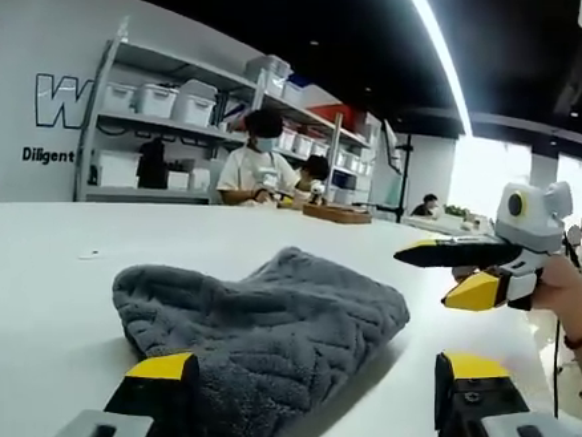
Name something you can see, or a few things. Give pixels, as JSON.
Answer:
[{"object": "white tabletop", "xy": [3, 315]}]

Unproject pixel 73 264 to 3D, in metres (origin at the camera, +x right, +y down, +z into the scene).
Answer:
(-0.309, 0.060, 0.305)

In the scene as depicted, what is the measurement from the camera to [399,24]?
91.27 inches

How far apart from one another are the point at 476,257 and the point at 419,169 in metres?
5.683

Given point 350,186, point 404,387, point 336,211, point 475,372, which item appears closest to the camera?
point 475,372

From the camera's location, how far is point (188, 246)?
51.2 cm

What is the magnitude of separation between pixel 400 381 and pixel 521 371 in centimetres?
15.5

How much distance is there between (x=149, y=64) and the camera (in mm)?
1977

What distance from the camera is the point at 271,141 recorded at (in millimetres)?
1775

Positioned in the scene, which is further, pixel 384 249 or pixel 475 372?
pixel 384 249

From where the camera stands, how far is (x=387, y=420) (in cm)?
14.8

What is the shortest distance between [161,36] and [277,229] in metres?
2.635

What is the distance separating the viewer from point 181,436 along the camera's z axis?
6.2cm

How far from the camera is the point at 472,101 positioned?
11.986 ft

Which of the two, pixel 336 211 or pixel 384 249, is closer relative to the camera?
pixel 384 249

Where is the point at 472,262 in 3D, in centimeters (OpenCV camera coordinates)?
(19.5, 4.6, 25.5)

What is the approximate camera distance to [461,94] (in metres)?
3.039

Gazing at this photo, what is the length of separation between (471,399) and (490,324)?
0.364 meters
